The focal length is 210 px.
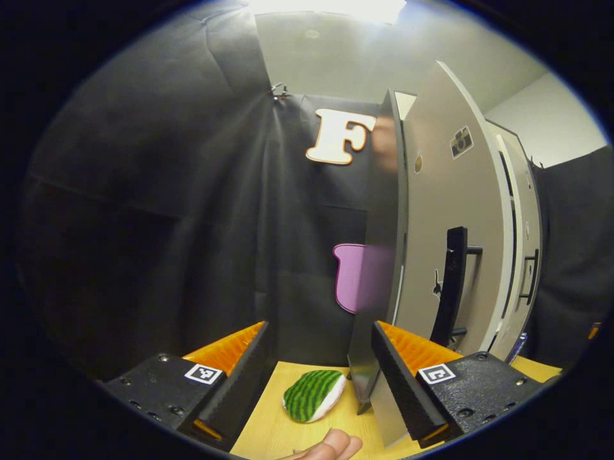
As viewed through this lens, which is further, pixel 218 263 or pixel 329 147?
pixel 329 147

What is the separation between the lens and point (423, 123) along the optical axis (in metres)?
0.294

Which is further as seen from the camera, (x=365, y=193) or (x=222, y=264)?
(x=365, y=193)

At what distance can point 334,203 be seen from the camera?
0.733m

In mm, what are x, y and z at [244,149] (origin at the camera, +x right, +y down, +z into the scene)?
(-205, -294, 596)

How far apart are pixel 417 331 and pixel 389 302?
11.6cm

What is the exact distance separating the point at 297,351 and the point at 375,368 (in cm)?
46.8

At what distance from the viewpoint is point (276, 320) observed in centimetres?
70.8

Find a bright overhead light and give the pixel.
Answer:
[329,6]

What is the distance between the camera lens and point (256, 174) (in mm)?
681

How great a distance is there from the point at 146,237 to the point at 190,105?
0.989ft

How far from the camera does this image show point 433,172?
26.8 centimetres

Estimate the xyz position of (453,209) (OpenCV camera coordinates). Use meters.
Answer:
(0.186, -0.031, 0.213)

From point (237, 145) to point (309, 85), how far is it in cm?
66.1

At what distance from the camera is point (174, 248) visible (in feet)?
1.123

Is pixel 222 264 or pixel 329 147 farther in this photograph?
pixel 329 147

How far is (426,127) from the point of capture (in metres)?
0.280

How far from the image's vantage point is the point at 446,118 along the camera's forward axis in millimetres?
205
